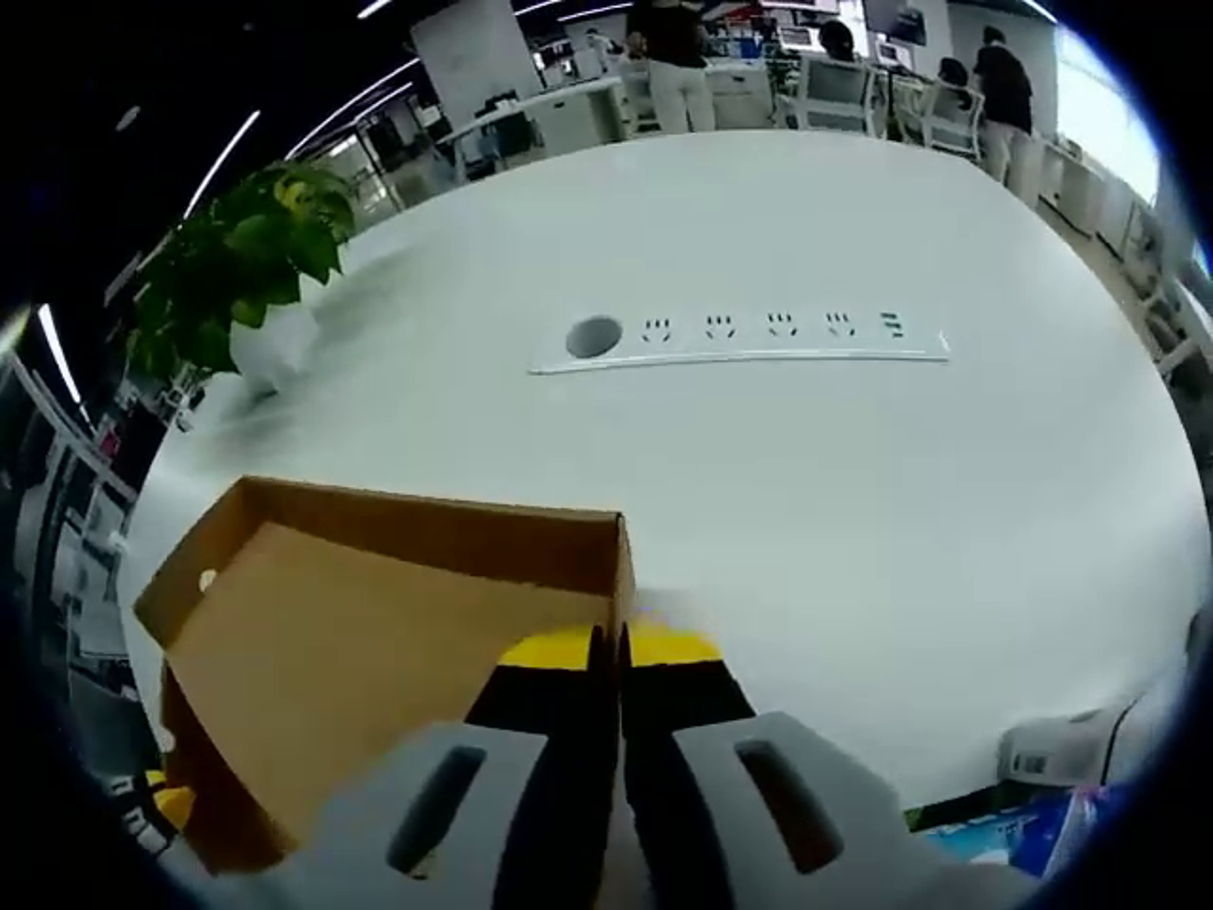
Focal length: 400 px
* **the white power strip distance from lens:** 27.1 centimetres
